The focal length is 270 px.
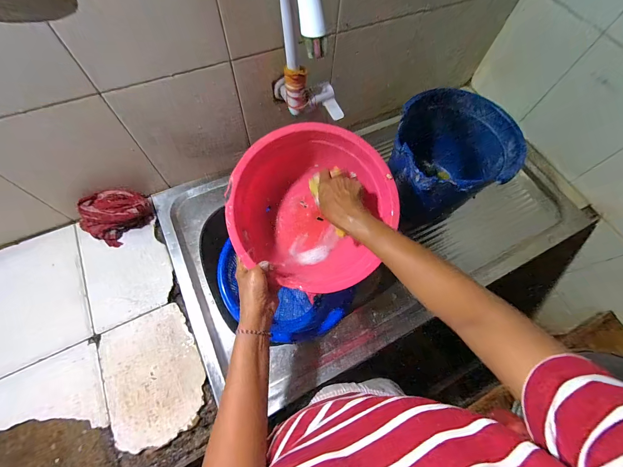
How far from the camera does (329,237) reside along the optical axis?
1.731ft

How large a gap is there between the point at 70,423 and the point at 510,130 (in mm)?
912

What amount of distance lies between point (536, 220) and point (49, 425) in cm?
108.8

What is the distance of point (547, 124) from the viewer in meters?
0.736

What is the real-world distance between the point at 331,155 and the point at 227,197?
0.237 m

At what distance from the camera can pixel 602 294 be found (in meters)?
0.760

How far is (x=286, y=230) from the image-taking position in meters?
0.525

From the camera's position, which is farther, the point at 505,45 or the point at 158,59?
the point at 505,45

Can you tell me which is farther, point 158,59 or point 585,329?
point 585,329

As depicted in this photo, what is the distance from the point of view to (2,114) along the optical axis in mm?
379

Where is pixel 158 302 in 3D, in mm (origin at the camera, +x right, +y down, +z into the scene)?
(-294, 133, 513)

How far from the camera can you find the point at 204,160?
59.2cm

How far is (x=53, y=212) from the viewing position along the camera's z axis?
1.831 ft

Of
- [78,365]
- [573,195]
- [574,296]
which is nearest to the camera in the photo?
[78,365]

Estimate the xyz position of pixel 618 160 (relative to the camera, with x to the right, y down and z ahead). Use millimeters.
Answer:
(756, -181, 656)

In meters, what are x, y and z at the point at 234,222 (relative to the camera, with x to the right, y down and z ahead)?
(-0.119, -0.018, 0.414)

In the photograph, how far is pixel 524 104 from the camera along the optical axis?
2.531 feet

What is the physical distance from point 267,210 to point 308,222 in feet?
0.271

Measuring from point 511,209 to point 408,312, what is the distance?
0.446m

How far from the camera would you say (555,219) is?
0.663 metres

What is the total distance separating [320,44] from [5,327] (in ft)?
2.351

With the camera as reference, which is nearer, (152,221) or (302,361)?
(302,361)

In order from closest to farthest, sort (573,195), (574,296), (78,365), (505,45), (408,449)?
(408,449) → (78,365) → (573,195) → (505,45) → (574,296)
